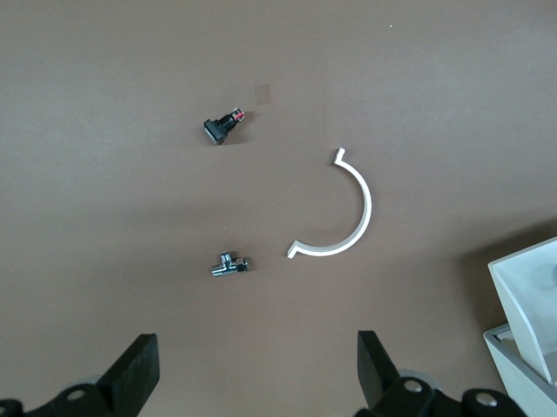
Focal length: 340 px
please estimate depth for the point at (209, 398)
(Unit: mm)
Approximately 629mm.

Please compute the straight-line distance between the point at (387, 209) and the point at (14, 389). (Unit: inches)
Approximately 30.3in.

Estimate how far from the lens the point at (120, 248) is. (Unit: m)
Approximately 0.584m.

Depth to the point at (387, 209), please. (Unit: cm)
Approximately 55.0cm.

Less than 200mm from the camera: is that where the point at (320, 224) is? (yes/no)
No.

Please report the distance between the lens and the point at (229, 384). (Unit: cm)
Approximately 62.2cm.

